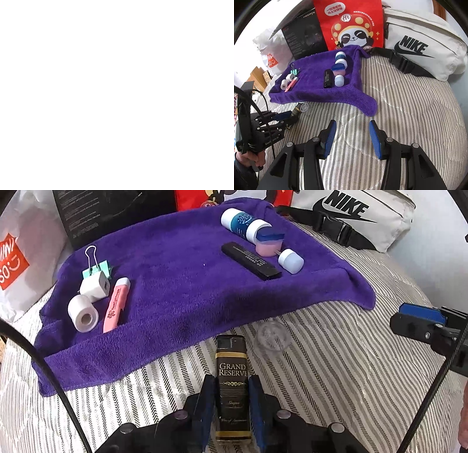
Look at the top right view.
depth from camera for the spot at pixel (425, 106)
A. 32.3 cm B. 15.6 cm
B
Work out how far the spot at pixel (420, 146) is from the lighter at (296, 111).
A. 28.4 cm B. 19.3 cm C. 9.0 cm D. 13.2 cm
A
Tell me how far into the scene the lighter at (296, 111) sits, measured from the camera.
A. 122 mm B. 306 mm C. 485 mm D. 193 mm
D
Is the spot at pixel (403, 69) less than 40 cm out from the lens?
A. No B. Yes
B
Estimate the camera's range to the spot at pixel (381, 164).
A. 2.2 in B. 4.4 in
B
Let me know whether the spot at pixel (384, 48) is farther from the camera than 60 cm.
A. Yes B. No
B
